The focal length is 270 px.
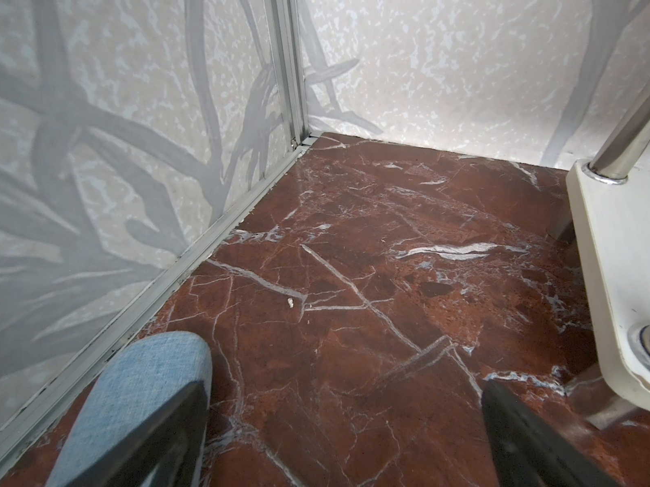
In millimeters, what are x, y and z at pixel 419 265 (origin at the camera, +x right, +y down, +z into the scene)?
(87, 19, 244)

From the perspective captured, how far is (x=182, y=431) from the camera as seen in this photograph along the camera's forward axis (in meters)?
0.086

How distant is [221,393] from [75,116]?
0.749 feet

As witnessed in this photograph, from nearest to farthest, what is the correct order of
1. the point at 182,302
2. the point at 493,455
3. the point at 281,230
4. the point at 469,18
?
the point at 493,455 → the point at 182,302 → the point at 281,230 → the point at 469,18

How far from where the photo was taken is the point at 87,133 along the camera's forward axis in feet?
0.787

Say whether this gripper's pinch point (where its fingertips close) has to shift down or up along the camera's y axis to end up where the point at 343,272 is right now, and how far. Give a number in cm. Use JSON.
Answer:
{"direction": "up", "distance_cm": 2.6}

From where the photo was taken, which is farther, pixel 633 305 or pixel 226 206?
pixel 226 206

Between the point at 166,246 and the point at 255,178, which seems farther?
the point at 255,178

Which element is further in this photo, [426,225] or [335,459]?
[426,225]

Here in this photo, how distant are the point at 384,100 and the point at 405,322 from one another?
1.095ft

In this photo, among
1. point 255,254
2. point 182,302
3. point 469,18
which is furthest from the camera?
point 469,18

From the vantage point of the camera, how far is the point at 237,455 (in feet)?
0.530

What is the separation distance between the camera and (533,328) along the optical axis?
0.193 meters

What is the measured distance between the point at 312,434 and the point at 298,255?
13.8 centimetres

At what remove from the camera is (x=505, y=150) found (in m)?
0.376

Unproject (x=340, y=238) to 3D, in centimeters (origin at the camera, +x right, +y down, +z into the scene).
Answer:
(1.6, -0.5, 27.5)

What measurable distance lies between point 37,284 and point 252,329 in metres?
0.173

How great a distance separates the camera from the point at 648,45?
26.2 cm

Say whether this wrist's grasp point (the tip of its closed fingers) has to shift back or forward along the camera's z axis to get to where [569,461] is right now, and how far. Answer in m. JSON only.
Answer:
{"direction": "back", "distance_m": 0.037}

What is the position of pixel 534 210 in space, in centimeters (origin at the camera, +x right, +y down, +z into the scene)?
(23.0, -3.4, 28.1)

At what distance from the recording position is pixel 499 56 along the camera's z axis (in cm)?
32.1

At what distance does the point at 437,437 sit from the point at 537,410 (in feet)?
0.215

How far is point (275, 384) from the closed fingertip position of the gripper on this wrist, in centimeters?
10.7

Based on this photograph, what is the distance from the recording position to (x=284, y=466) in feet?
0.512

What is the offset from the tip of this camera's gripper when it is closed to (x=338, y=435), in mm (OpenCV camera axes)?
(1, 56, 69)

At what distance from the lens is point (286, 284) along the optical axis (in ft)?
0.792

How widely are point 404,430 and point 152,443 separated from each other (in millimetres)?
138
